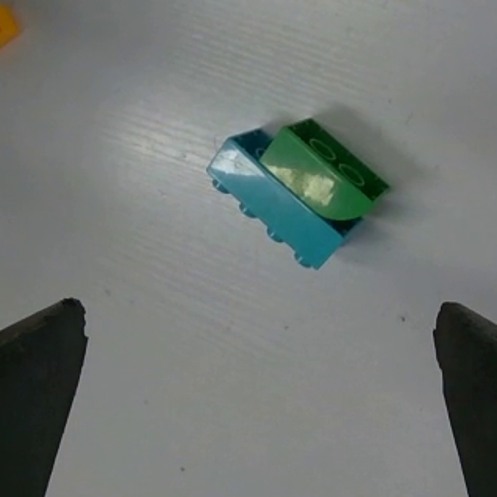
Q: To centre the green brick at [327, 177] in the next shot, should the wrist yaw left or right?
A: Right.
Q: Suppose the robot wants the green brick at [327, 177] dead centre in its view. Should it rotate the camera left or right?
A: Right.
